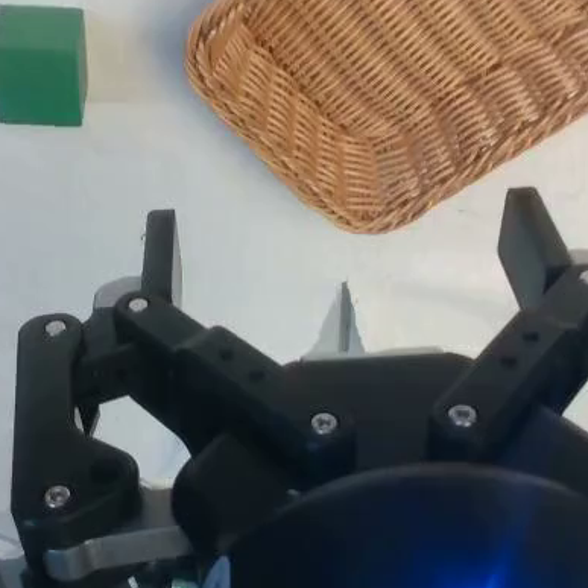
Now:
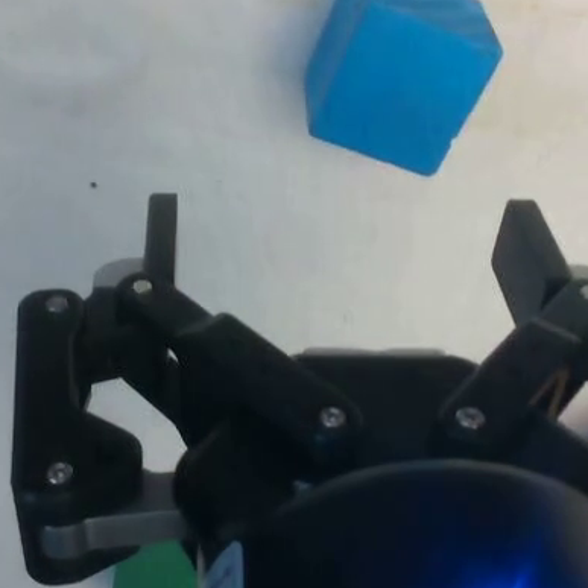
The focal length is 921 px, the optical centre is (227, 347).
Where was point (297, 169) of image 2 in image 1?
out of view
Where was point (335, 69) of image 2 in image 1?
out of view
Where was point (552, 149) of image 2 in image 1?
out of view
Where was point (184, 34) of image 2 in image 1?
out of view
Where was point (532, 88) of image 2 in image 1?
out of view
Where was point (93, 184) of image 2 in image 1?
out of view
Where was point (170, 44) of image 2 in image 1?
out of view
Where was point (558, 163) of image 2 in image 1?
out of view
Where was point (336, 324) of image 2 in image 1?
out of view
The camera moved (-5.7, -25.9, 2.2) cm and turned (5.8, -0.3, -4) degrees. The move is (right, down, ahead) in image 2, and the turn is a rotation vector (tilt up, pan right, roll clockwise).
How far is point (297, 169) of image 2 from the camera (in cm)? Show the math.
Match in image 1: out of view, so can't triangulate
Depth by eye: about 38.4 cm
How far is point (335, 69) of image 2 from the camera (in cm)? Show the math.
Match in image 1: out of view, so can't triangulate
Depth by eye: about 30.9 cm
